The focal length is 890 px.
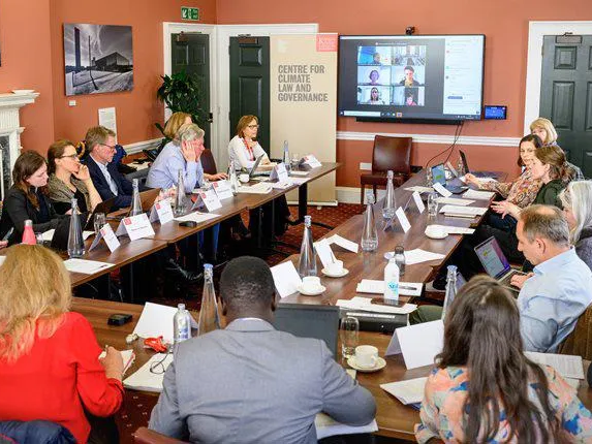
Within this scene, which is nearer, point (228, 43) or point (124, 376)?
point (124, 376)

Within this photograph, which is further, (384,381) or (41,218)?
(41,218)

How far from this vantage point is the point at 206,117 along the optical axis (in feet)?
34.7

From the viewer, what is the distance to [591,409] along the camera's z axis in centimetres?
285

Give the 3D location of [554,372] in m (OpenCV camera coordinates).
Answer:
(0.69, 0.40, 2.42)

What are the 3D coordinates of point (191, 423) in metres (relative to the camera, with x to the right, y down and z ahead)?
(-0.27, 0.53, 2.33)

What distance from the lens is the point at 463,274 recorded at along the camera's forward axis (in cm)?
673

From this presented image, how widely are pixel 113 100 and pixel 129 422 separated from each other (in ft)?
17.3

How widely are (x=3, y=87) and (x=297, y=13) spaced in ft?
13.9

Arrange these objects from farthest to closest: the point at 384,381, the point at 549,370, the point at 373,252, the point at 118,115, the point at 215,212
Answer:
1. the point at 118,115
2. the point at 215,212
3. the point at 373,252
4. the point at 384,381
5. the point at 549,370

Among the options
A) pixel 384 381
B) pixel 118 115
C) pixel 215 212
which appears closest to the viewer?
pixel 384 381

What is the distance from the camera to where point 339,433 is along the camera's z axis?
263 cm

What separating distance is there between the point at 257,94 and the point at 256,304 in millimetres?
8321

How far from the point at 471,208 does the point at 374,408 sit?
13.3 feet

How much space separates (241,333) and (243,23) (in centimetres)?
871

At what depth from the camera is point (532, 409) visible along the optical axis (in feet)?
7.44

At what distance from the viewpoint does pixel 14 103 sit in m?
7.15

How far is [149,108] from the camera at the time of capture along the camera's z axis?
966cm

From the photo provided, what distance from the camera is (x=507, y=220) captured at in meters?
6.85

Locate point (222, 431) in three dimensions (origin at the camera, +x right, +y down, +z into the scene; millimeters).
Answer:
(-189, 539, 2295)

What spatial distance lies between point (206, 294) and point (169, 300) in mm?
3371

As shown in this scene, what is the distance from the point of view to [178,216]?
601 cm
